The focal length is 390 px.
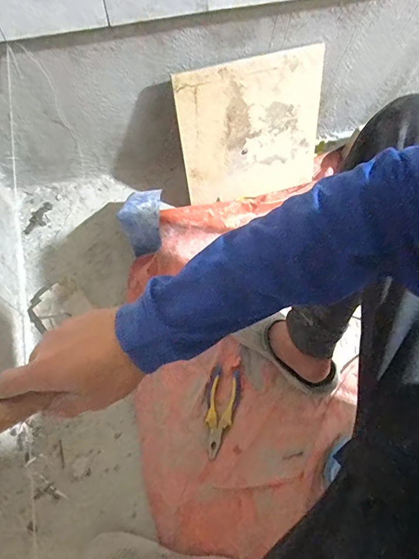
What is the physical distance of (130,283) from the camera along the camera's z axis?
79.7 centimetres

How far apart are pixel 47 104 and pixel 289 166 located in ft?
1.68

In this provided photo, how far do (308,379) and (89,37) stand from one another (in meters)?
0.67

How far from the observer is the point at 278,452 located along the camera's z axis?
0.70 meters

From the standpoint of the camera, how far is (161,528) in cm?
66.2

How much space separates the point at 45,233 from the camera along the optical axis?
86.6cm

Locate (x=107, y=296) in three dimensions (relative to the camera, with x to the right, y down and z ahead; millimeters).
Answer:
(-215, 35, 826)

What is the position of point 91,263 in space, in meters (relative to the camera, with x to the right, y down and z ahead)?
(-0.257, -0.034, 0.848)

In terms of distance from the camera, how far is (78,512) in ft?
2.19

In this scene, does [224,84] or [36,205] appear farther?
[36,205]

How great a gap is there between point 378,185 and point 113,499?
0.67 m

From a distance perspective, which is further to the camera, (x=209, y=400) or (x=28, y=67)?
(x=209, y=400)

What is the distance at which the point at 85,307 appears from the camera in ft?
2.57

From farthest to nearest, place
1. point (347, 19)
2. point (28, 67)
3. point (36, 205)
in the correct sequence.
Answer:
1. point (36, 205)
2. point (347, 19)
3. point (28, 67)

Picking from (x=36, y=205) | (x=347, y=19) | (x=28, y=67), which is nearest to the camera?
(x=28, y=67)

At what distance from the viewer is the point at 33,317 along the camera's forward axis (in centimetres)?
78.3

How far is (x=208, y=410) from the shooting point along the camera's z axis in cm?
72.1

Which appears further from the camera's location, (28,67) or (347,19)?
(347,19)

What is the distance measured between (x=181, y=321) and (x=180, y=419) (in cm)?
48.0

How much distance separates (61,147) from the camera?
2.683 feet

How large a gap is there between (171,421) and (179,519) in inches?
6.13

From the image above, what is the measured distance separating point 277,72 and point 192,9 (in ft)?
0.70

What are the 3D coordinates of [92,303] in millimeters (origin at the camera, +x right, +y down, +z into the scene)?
(-237, 49, 792)
